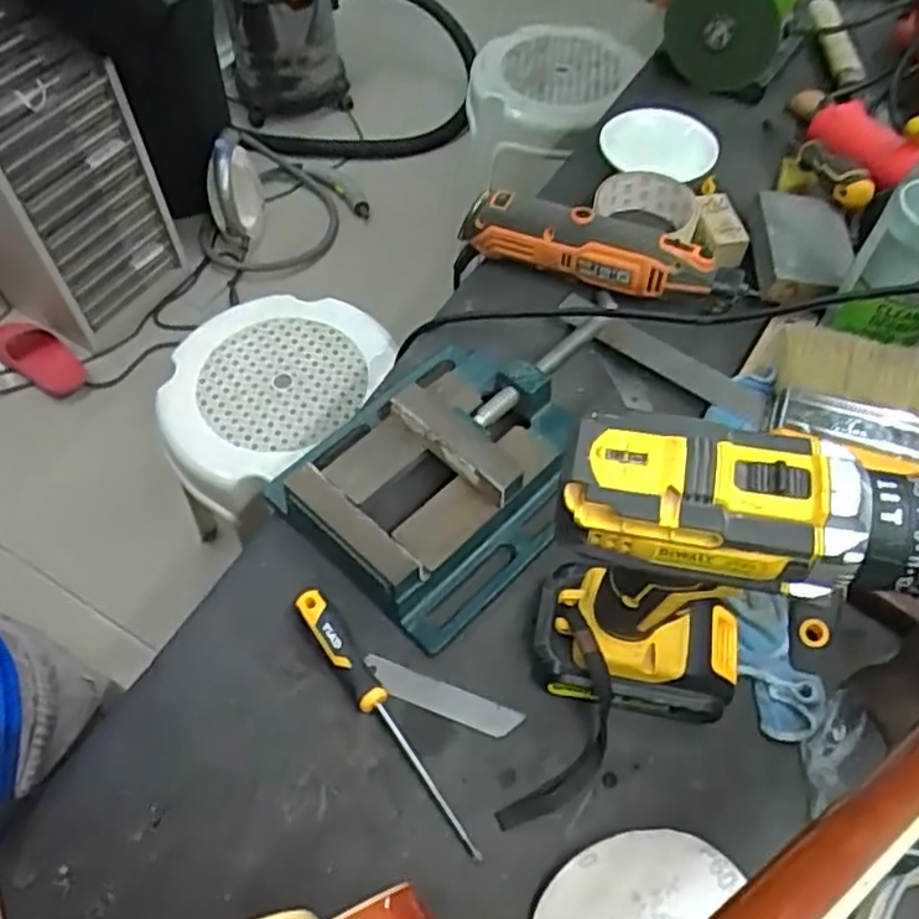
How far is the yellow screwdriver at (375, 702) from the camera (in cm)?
43.7
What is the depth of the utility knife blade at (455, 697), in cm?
45.7
